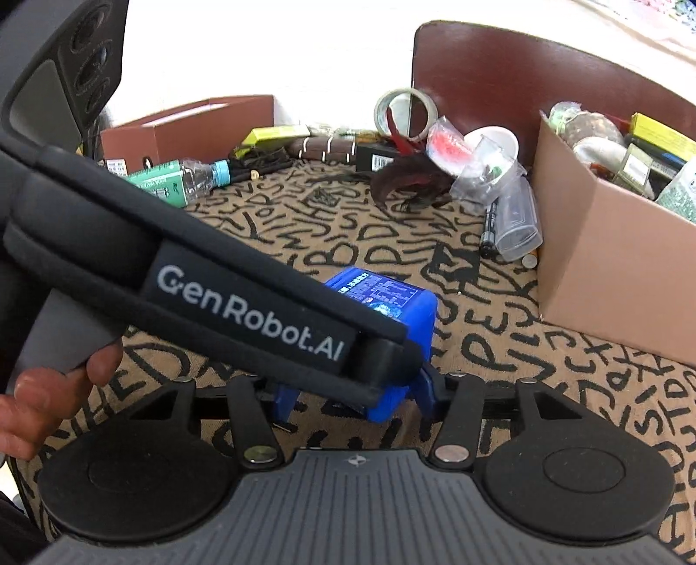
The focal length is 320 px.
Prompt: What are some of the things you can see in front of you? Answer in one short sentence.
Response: I can see a blue package, a plastic bottle, a roll of tape, a clear plastic cup, and brown boxes on a letter-patterned cloth.

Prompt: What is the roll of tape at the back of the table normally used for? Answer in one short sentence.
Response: It is normally used for sticking or sealing things together.

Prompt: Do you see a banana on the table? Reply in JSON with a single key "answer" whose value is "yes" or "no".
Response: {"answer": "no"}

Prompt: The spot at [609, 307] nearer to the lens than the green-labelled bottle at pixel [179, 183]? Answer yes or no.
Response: yes

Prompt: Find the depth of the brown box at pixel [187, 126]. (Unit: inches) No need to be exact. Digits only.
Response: 15

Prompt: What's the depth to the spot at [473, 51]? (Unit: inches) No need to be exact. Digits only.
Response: 15

